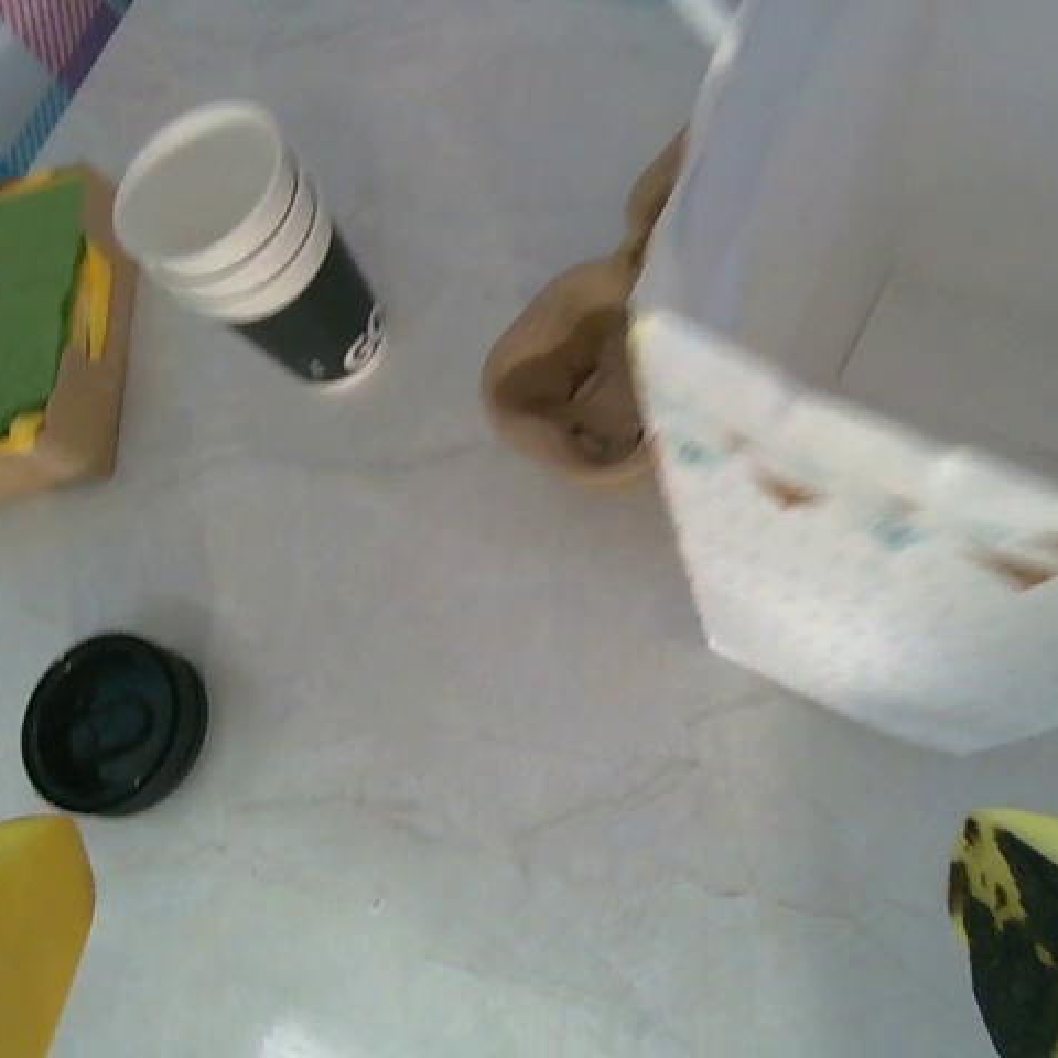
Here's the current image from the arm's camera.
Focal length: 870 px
For grasp planning: is the width of the loose black lid less than 20 cm?

Yes

Which way must the brown pulp cup carrier move to reach the white paper bag @ (955, 375), left or right?

right

With the loose black lid as reference, answer right or left: where is the brown pulp cup carrier in the image?

right

Answer down or up: on screen, which way is the white paper bag @ (955, 375) from the loose black lid?

up

Toward the brown pulp cup carrier, does the loose black lid need to move up or down in the image?

up

